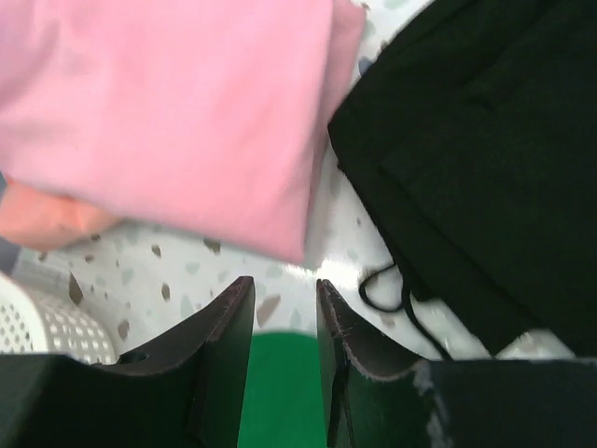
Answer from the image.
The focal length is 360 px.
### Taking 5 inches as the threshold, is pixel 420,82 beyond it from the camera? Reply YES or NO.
YES

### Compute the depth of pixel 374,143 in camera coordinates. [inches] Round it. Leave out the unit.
9

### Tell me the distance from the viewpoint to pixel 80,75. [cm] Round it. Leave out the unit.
24

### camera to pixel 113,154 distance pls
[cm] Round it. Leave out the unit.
24

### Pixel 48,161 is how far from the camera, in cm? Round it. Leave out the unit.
25

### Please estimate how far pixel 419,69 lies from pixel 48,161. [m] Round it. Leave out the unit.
0.26

